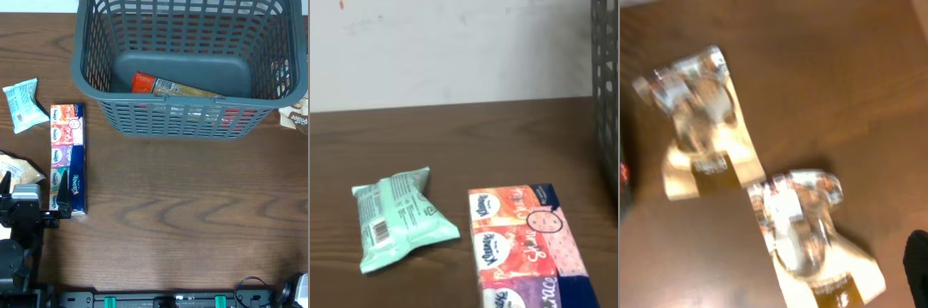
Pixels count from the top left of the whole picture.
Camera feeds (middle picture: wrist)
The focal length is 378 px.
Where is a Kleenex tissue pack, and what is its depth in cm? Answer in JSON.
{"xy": [533, 276], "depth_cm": 23.9}
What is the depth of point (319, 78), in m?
0.604
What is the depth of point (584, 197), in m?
0.394
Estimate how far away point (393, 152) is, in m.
0.503
